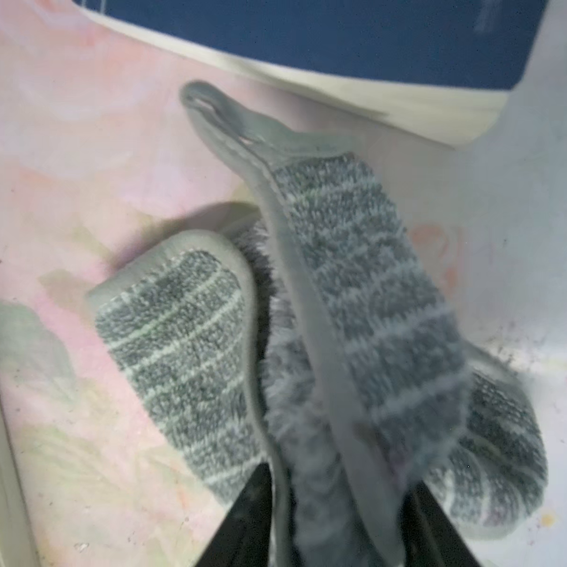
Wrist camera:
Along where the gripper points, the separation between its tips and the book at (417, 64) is 4.0 cm.
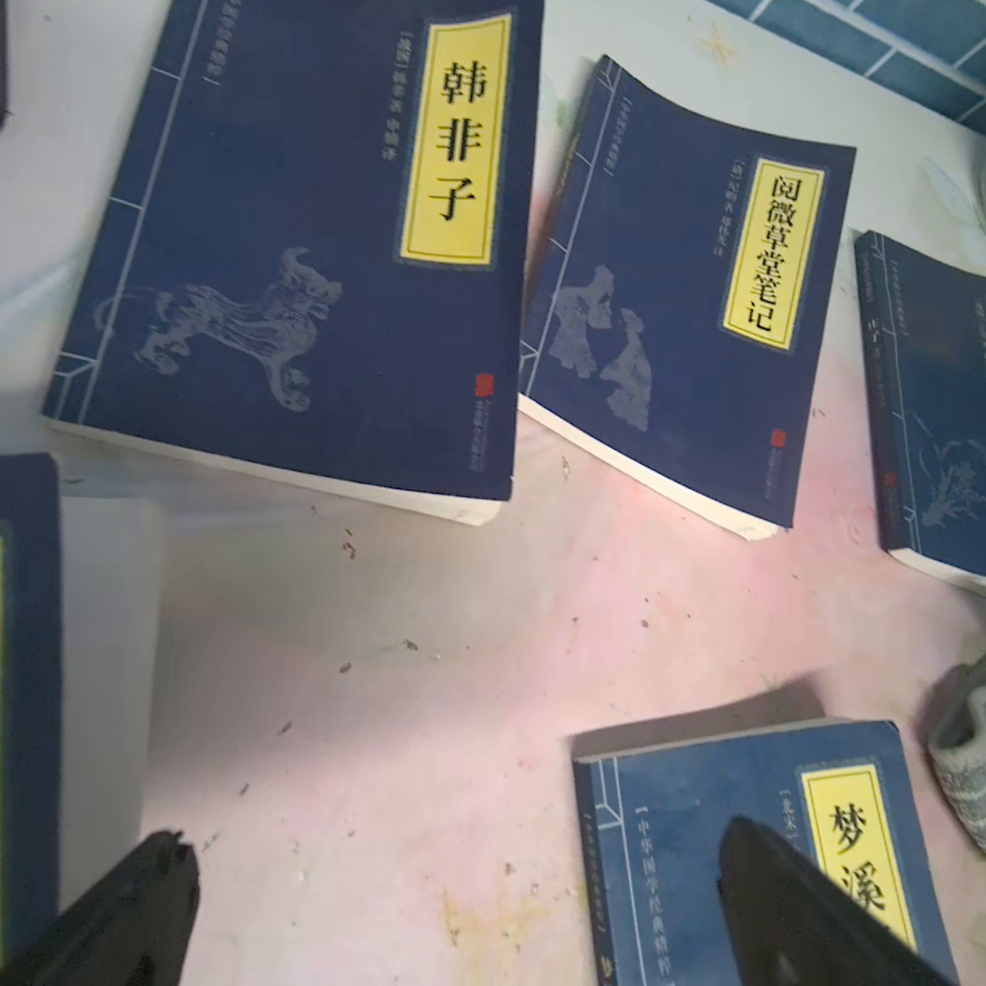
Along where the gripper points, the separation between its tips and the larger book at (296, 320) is 11.9 cm.
